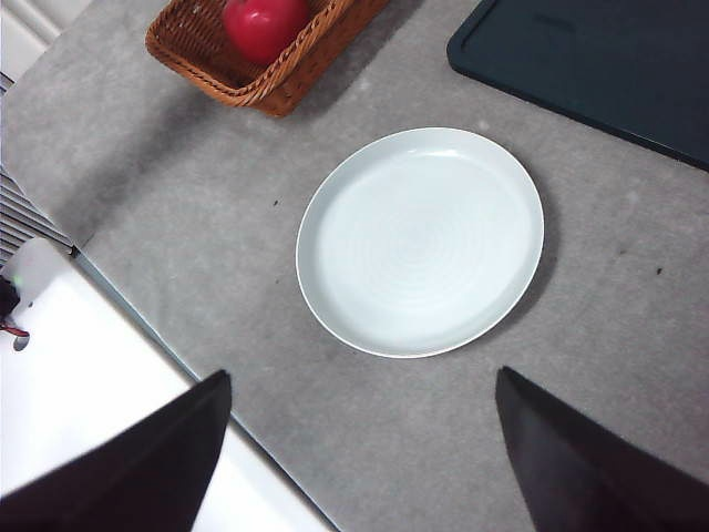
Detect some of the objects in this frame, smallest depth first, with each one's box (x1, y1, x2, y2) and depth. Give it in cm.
- black tray: [448, 0, 709, 170], 37.1 cm
- white plate: [296, 129, 544, 358], 37.9 cm
- red apple: [222, 0, 309, 66], 45.7 cm
- brown wicker basket: [145, 0, 389, 116], 52.4 cm

